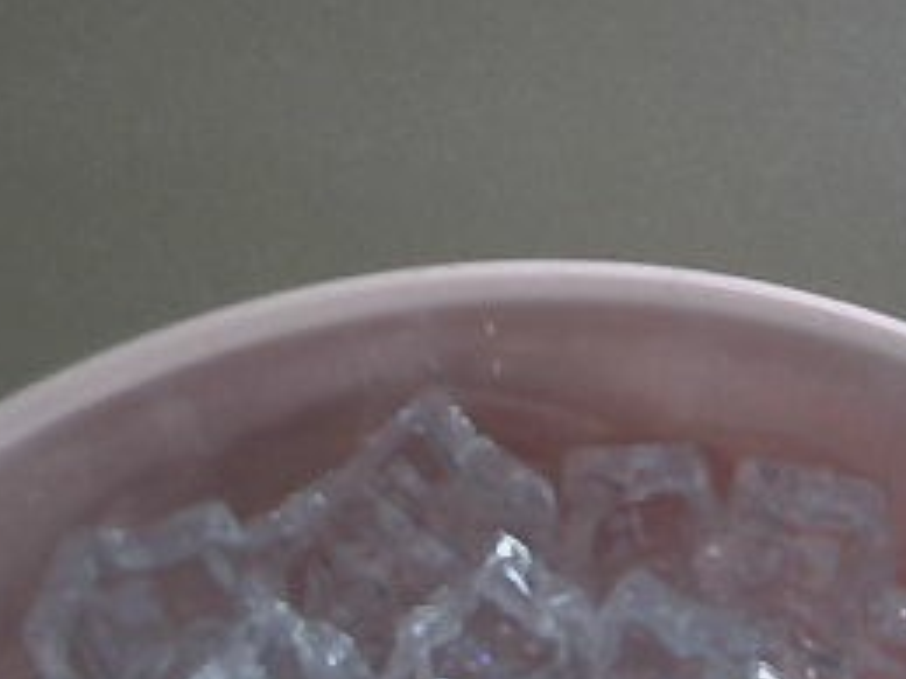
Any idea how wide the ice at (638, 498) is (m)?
Probably around 0.019 metres.
